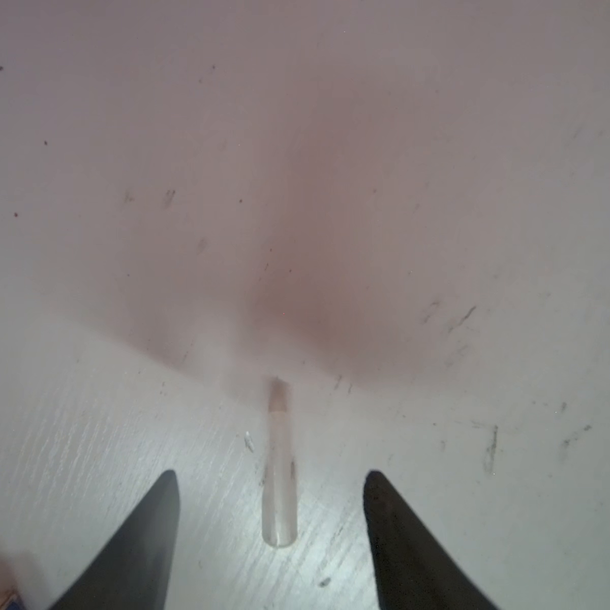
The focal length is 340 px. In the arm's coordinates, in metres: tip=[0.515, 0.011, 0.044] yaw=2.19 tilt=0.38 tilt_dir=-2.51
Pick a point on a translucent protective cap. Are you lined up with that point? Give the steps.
Translucent protective cap: pixel (275, 475)
Spot straight below the gripper: (270, 442)
Offset right in the picture ≈ 0.001 m
Offset up in the picture ≈ -0.012 m
Picture right, in the arm's axes = (cos(yaw), sin(yaw)) = (cos(2.19), sin(2.19)) = (-0.580, 0.814)
Picture up, in the arm's axes = (-sin(yaw), cos(yaw)) = (-0.814, -0.580)
Move = offset right × picture right + offset up × picture up = 0.001 × (-0.580, 0.814) + (-0.012) × (-0.814, -0.580) = (0.009, 0.008) m
New position = tip + move = (0.515, 0.011) + (0.009, 0.008) = (0.524, 0.019) m
Distance to move = √(0.009² + 0.008²) = 0.012 m
Lined up (within 0.02 m)? 0.012 < 0.02, so yes
